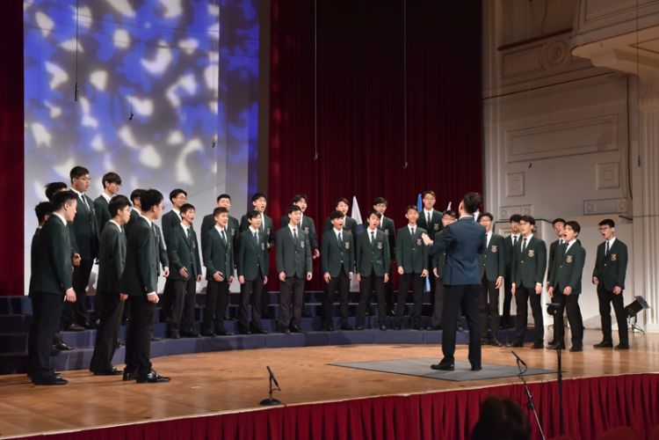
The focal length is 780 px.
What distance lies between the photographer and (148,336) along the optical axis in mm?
4852

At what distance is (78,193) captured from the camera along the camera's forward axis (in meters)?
6.04

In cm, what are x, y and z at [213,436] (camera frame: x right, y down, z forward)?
(-51, 95, 340)

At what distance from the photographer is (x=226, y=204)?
24.1 feet

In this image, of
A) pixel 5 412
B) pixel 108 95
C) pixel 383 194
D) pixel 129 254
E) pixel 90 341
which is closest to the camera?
pixel 5 412

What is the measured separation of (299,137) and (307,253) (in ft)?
8.36

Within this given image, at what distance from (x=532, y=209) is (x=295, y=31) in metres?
4.08

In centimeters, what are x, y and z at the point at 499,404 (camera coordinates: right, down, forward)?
(44, 48, 201)

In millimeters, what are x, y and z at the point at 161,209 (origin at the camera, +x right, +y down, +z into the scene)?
(-1073, -64, 4949)

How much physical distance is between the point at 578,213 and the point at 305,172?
366cm

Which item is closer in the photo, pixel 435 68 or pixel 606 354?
pixel 606 354

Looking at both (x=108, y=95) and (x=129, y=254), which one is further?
(x=108, y=95)

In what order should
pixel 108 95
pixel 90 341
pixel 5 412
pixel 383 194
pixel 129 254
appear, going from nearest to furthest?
pixel 5 412, pixel 129 254, pixel 90 341, pixel 108 95, pixel 383 194

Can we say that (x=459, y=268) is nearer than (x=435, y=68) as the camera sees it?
Yes

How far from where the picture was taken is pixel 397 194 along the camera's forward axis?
35.3 ft

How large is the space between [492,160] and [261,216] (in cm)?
494

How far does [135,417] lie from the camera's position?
344cm

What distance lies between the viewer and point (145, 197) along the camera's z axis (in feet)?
15.9

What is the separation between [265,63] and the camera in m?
9.81

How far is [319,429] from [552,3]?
862cm

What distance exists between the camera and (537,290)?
23.5ft

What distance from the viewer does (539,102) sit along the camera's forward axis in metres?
10.8

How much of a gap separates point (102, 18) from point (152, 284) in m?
4.69
